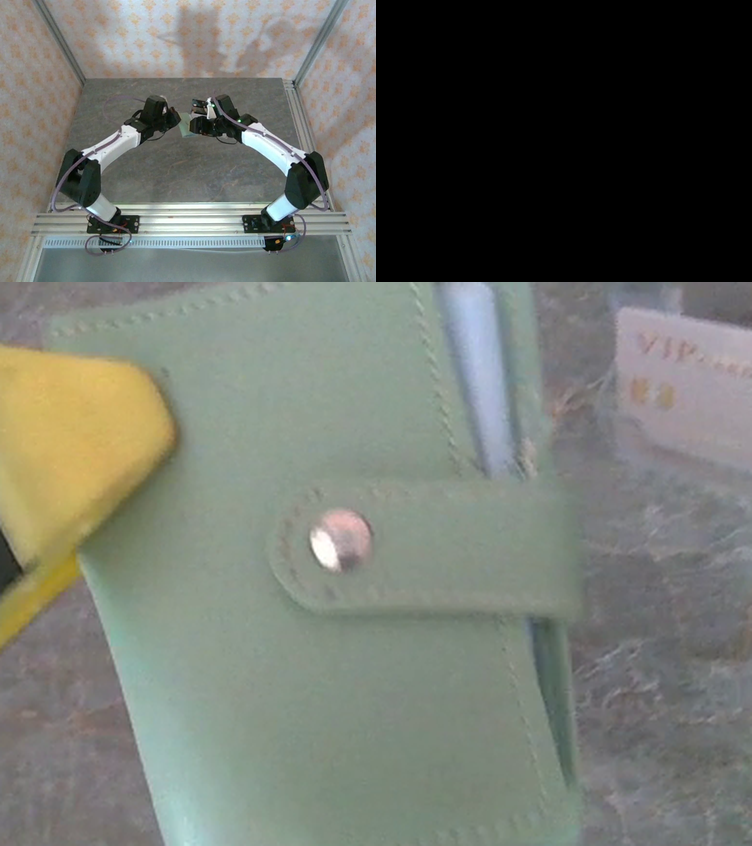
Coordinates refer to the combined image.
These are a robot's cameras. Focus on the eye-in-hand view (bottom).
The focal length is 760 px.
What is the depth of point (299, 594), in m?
0.12
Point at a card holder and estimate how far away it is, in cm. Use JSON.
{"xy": [336, 566], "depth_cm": 11.8}
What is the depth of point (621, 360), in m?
0.21
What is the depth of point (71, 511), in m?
0.12
